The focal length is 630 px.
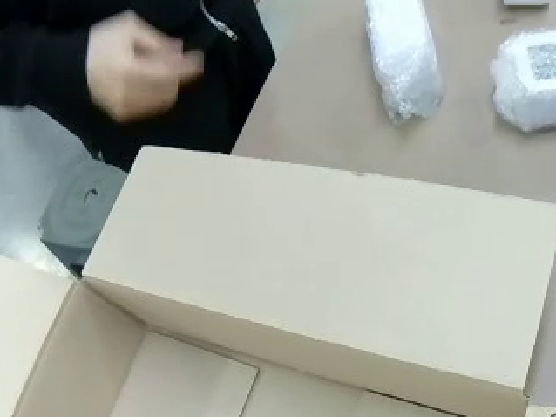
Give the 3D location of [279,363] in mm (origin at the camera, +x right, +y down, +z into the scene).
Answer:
(0, 122, 488)

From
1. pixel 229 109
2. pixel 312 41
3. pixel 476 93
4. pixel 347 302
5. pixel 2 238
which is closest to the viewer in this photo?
pixel 347 302

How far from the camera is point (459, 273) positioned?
0.369m

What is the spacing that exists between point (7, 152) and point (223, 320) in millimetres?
2280

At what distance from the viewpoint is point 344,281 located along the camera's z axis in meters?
0.396

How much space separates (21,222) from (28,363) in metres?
1.858

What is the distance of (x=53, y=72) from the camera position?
60.0cm

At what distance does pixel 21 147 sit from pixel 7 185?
0.175m

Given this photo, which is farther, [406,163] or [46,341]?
[406,163]

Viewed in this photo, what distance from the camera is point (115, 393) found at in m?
0.536

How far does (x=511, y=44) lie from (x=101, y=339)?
437 mm

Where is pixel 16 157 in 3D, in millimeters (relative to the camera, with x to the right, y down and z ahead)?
(-1045, -216, 2379)

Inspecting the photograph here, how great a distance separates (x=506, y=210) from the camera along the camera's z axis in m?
0.377

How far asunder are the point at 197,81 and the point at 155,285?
0.404 metres

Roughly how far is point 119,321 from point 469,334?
310mm

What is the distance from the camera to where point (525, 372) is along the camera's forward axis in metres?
0.325

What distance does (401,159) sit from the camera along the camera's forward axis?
56.0 cm

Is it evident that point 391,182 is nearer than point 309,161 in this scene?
Yes

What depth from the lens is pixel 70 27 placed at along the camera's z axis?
65.6 cm

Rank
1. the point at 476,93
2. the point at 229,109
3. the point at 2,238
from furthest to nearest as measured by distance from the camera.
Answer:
the point at 2,238
the point at 229,109
the point at 476,93

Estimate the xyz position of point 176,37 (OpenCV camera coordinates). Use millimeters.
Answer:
(-123, -206, 738)

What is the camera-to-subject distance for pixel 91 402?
0.512 m

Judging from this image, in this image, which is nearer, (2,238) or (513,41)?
(513,41)
